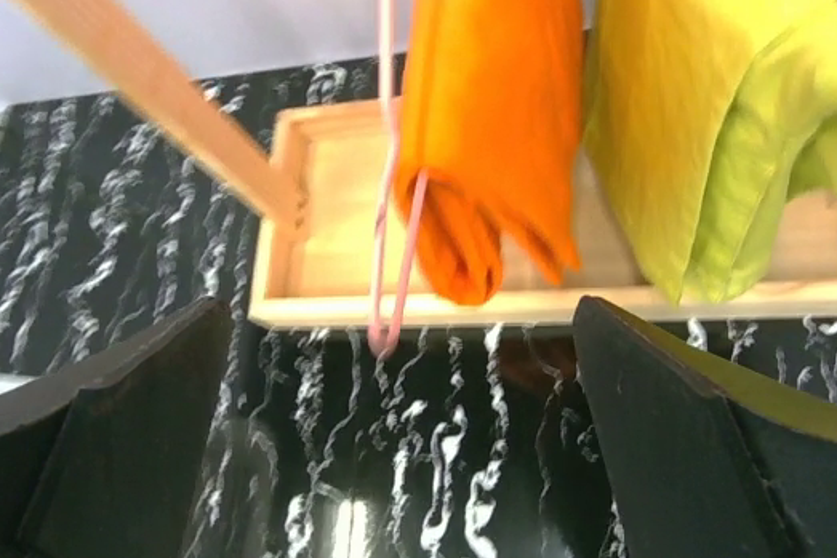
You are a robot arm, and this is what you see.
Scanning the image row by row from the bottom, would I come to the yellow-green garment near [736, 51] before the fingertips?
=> no
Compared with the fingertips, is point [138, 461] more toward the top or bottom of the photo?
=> bottom
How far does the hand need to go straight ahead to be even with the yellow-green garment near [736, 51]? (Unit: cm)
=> 15.2 centimeters
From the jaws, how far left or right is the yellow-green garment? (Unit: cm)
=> 14.6 centimeters right
